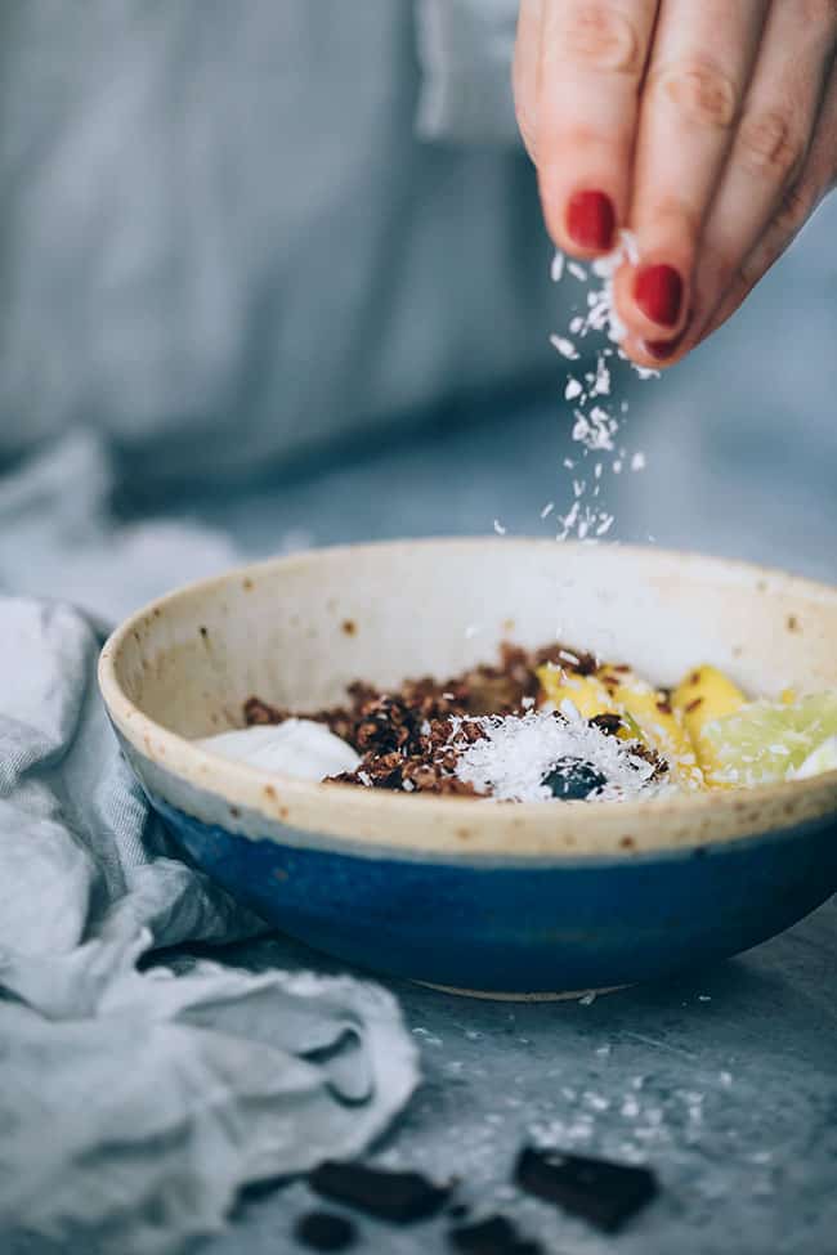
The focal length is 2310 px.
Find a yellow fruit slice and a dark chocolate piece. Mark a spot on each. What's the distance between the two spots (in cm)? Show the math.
Yellow fruit slice: pixel (654, 721), depth ≈ 48.6 cm
Dark chocolate piece: pixel (379, 1191), depth ≈ 38.1 cm
Gap in the image plane ≈ 9.2 cm
Depth gap = 48.6 − 38.1 = 10.5 cm
Straight-line distance = √(gap in the image plane² + depth gap²) = √(9.2² + 10.5²) = 14.0 cm
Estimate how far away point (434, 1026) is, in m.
0.430
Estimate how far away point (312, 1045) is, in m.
0.414
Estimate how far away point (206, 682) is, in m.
0.503
